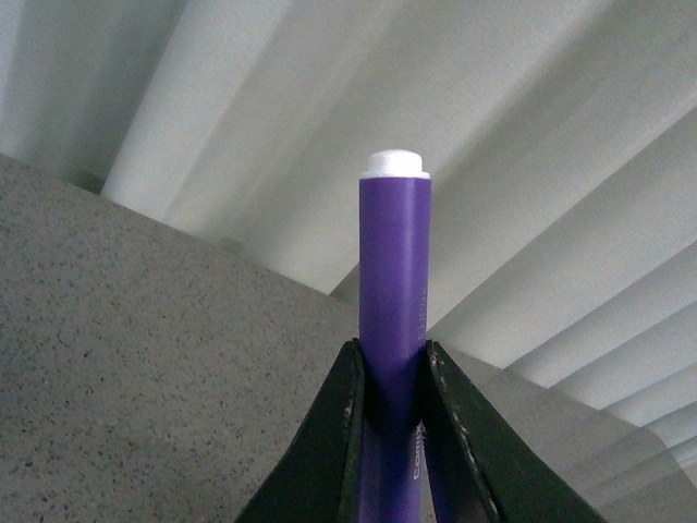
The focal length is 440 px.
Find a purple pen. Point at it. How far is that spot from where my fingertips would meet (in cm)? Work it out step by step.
Where the fingertips would meet: at (386, 359), depth ≈ 10.2 cm
Purple pen: at (395, 190), depth ≈ 8.8 cm
Forward = object depth - fingertip depth = 8.8 - 10.2 = -1.4 cm
Right of the fingertips ≈ 0.1 cm
Down from the fingertips ≈ -3.7 cm
Total distance = √(forward² + right² + down²) = √((-1.4)² + 0.1² + (-3.7)²) = 4.0 cm
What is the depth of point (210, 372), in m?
0.304
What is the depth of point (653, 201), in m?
0.447
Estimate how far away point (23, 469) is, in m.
0.200
